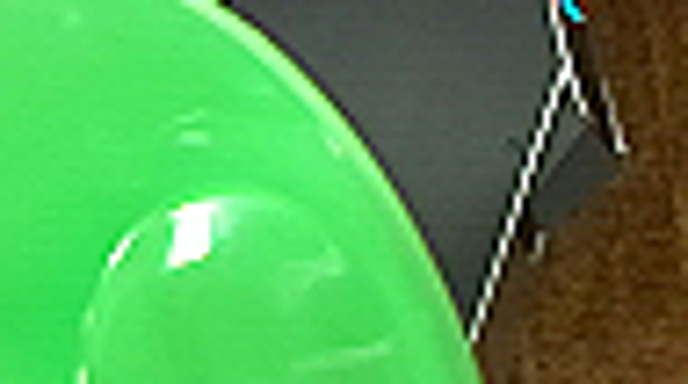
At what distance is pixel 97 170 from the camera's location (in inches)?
6.98

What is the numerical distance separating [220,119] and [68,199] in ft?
0.177

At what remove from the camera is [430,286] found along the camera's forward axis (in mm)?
120

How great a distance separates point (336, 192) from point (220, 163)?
39 mm

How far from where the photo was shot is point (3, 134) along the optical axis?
17.0 centimetres

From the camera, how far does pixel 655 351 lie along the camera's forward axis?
711mm

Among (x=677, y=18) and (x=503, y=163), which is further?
(x=677, y=18)

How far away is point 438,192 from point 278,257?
0.945 feet

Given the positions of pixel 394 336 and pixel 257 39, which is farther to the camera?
pixel 394 336

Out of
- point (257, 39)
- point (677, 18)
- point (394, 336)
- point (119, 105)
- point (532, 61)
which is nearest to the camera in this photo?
point (257, 39)

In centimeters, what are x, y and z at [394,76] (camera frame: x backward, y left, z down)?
(-45.6, -3.5, -7.9)

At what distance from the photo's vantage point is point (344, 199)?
0.470 ft

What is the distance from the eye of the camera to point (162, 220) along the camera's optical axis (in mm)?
182

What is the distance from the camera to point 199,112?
0.160 m

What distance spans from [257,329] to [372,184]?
0.065 m

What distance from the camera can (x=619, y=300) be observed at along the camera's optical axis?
0.720 meters

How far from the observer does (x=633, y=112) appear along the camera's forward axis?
688 mm

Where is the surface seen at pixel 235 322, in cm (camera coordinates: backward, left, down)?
(-16.9, 2.8, 3.4)

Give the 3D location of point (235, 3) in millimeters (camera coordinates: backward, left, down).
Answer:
(-517, 83, -144)

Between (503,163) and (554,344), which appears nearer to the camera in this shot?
(503,163)

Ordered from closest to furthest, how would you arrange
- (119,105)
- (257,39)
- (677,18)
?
(257,39)
(119,105)
(677,18)

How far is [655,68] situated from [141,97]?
0.639 metres

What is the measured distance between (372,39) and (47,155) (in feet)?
1.052
